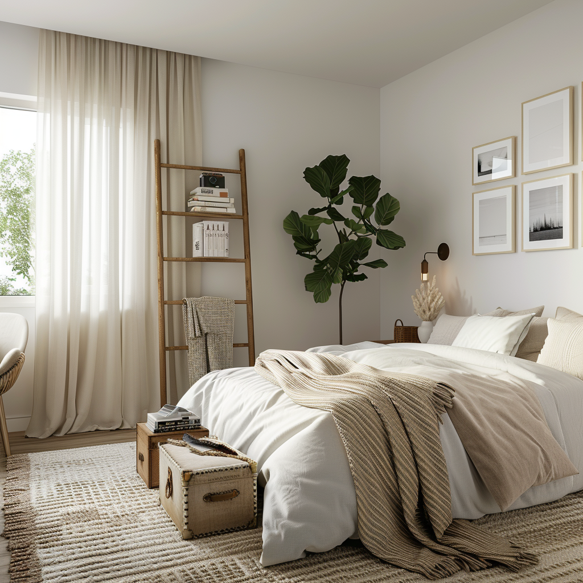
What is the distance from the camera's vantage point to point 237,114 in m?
4.64

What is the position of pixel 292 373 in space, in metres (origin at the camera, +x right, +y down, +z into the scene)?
(0.00, 0.39, 2.68)

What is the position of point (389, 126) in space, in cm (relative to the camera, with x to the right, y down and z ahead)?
(90, -152, 514)

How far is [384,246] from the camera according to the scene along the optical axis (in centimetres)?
446

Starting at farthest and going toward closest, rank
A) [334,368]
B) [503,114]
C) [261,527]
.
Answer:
[503,114]
[334,368]
[261,527]

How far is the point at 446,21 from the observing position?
12.5ft

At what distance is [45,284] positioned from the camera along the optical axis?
397cm

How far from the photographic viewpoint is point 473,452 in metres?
2.18

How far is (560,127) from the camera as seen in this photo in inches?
135

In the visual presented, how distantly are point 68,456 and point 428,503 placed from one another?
2196mm

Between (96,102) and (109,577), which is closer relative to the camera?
(109,577)

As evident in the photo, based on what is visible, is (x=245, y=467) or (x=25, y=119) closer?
(x=245, y=467)

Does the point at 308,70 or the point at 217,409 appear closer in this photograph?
the point at 217,409

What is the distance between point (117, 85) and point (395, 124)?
240cm

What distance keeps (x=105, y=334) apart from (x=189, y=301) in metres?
0.66

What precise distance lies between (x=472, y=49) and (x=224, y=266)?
2516mm

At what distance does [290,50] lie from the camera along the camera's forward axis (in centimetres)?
433

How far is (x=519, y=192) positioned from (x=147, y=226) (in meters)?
2.69

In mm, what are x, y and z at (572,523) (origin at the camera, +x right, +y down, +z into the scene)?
(1108, 915, 2207)

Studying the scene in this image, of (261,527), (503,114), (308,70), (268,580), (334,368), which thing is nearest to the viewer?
(268,580)

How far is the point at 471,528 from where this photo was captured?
2.05m

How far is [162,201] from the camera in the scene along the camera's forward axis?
432cm

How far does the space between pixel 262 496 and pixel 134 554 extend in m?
0.56
